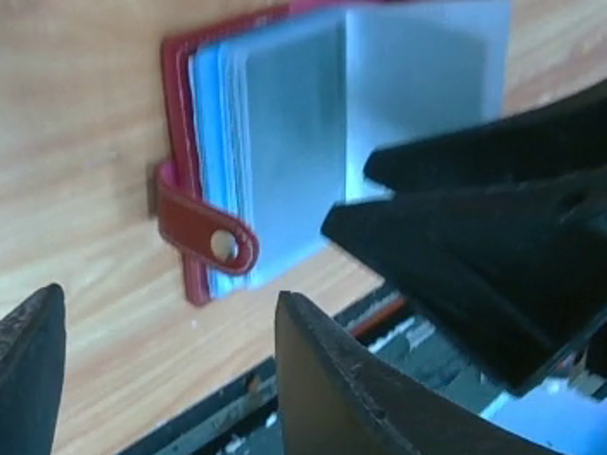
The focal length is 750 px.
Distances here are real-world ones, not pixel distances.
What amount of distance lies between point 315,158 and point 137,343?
0.098 m

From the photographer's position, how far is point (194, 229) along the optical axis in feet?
0.784

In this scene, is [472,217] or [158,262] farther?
[158,262]

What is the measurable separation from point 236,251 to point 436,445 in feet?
0.516

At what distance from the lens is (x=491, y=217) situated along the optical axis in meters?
0.223

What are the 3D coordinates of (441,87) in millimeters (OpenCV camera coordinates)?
(54, -57, 315)

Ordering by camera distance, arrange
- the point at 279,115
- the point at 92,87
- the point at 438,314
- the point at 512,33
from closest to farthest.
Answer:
the point at 92,87
the point at 438,314
the point at 279,115
the point at 512,33

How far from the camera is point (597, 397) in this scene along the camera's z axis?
24.3 centimetres

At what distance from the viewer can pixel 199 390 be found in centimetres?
30.6

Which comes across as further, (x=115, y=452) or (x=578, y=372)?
(x=115, y=452)

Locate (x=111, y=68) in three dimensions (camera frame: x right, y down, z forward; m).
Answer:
(-0.060, -0.049, 0.224)

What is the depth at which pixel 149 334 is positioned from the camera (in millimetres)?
274

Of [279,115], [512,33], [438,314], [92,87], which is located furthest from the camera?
[512,33]

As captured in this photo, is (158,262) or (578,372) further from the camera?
(158,262)

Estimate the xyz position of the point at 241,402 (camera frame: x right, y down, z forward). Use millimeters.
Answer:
(-29, 79, 338)

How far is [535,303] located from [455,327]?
0.087ft

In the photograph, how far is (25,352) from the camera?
100 millimetres

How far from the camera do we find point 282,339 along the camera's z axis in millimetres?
136

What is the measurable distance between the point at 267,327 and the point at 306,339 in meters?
0.213

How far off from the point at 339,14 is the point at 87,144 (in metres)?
0.109

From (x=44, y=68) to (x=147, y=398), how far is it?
137mm

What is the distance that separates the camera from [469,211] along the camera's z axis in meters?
0.227

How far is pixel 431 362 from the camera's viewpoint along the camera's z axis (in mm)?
450
